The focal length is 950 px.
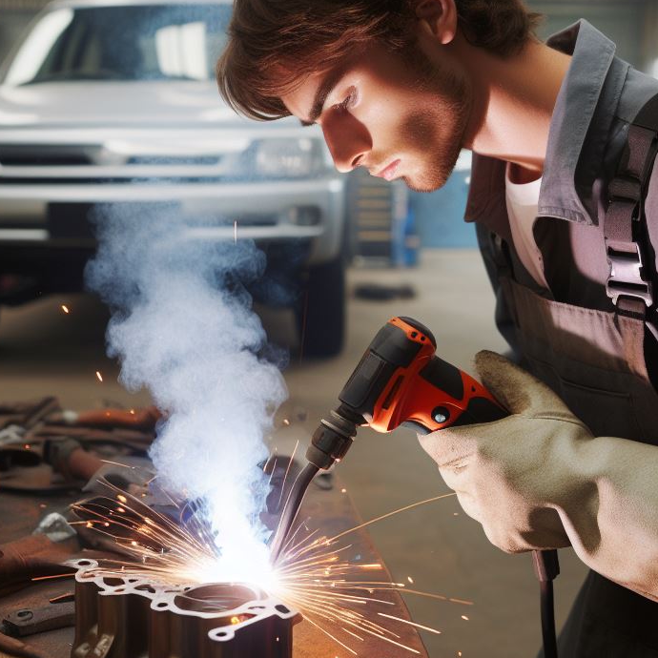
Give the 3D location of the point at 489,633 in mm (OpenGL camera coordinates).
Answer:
(506, -958, -2990)

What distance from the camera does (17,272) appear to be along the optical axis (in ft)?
16.2

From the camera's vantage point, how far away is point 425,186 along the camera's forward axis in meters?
1.50

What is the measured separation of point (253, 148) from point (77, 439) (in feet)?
8.61

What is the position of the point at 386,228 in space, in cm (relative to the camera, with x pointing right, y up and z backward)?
(71, 124, -1164)

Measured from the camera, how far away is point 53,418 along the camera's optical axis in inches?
97.4

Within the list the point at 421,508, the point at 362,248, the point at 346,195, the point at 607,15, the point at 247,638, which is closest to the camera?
the point at 247,638

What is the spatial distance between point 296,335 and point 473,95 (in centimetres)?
477

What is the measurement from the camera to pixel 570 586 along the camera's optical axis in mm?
3376

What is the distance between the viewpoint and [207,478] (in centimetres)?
157

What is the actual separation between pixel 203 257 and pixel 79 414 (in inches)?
81.4

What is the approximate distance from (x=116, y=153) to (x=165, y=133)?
26 centimetres

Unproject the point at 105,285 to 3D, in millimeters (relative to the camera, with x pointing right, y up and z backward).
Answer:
(-1033, 201, -4388)

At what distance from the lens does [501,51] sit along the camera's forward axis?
139 cm

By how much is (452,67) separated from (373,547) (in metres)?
0.75

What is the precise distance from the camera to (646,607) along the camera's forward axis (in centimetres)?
129

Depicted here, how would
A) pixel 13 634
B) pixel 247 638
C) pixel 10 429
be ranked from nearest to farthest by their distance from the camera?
pixel 247 638 < pixel 13 634 < pixel 10 429

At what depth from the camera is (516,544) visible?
120 centimetres

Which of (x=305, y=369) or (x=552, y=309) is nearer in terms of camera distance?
(x=552, y=309)

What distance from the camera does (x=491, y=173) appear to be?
1.56m

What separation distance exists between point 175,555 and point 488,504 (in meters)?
0.54

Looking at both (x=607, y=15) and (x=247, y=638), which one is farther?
(x=607, y=15)

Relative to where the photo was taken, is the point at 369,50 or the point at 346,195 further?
the point at 346,195
